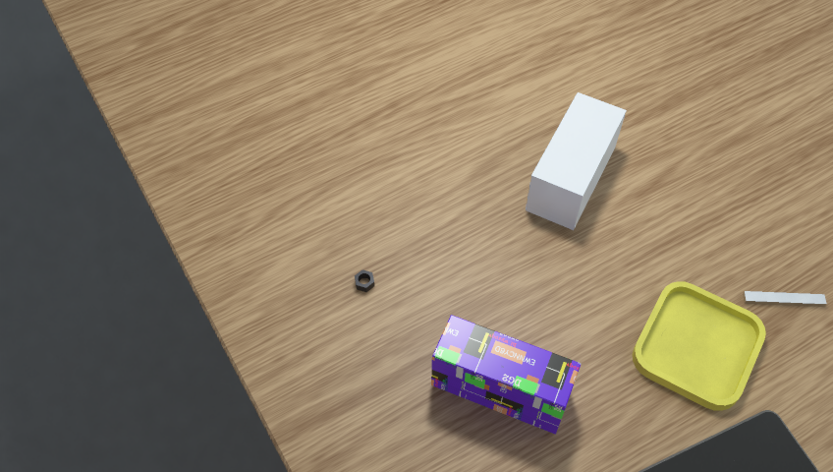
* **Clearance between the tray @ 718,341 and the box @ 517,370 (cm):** 6.0
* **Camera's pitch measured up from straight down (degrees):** 32
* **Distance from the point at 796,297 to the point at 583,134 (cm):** 22.9
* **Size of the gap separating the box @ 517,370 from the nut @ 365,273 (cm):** 8.5
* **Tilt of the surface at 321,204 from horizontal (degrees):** 0
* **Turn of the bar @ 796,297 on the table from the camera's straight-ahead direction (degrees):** 87
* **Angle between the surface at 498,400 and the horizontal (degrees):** 90
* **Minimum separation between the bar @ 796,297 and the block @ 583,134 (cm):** 15.4
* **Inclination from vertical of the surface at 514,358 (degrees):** 90
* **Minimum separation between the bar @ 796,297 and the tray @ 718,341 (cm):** 1.2
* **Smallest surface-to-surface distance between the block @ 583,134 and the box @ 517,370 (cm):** 15.0
